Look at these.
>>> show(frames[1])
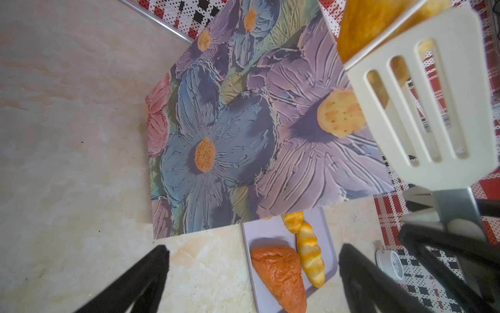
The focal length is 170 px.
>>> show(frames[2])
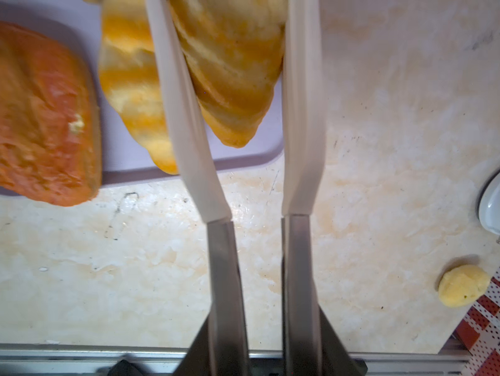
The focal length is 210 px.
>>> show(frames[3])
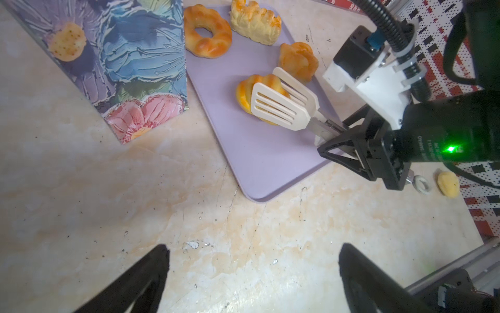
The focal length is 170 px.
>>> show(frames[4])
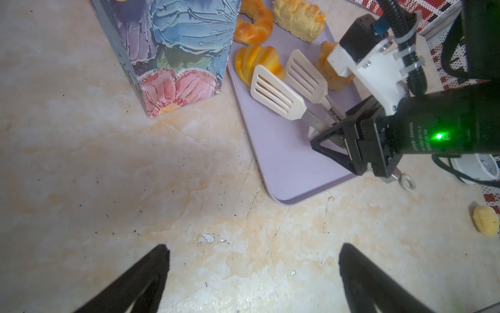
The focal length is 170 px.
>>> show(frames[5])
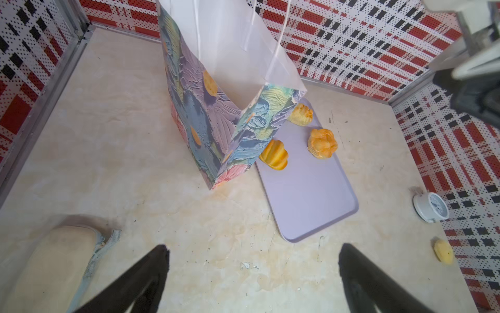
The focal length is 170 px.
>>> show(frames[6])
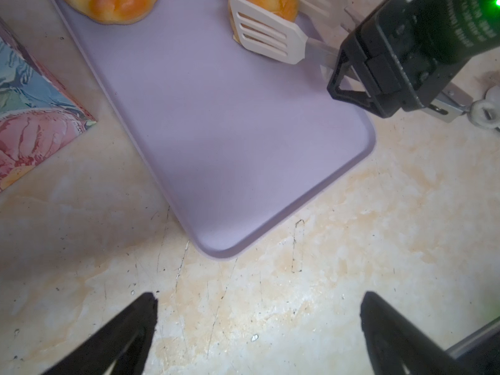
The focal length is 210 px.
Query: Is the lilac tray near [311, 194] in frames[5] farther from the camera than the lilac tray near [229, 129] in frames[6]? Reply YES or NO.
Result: YES
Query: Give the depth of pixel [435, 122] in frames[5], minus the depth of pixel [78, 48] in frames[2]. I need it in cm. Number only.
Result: 52.4
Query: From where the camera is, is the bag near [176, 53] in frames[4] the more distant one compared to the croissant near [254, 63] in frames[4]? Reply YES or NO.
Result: NO
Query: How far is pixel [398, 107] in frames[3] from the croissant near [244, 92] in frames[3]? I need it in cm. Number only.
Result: 20.3
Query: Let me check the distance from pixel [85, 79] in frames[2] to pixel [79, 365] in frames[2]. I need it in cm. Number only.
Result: 32.2
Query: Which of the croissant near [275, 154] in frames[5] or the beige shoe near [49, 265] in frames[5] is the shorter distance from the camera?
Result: beige shoe
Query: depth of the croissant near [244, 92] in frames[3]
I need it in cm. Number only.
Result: 29.0
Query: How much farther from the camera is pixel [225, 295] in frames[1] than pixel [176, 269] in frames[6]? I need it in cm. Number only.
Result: 7.3
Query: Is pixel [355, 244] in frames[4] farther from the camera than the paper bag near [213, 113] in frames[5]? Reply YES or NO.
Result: YES
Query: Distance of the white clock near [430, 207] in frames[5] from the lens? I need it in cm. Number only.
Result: 54.6
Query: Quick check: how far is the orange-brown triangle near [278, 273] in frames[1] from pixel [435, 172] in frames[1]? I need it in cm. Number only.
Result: 29.1
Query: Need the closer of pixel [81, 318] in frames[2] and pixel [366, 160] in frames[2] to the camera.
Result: pixel [366, 160] in frames[2]
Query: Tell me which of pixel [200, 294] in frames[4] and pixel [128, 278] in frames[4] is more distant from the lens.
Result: pixel [200, 294] in frames[4]
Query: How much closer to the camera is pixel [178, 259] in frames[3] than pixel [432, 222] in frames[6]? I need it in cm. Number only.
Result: 5.7
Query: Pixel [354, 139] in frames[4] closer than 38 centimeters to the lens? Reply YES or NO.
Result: YES
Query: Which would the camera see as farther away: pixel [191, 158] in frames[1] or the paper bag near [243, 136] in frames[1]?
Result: pixel [191, 158] in frames[1]
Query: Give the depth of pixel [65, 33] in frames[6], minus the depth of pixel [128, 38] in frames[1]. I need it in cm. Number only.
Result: -10.3
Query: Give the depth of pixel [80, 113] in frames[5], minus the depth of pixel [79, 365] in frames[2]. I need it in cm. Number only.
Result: 9.7
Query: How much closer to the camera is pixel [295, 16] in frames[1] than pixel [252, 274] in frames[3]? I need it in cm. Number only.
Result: 13.2
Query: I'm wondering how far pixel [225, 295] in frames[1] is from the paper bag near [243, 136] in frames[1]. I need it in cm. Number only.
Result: 27.9
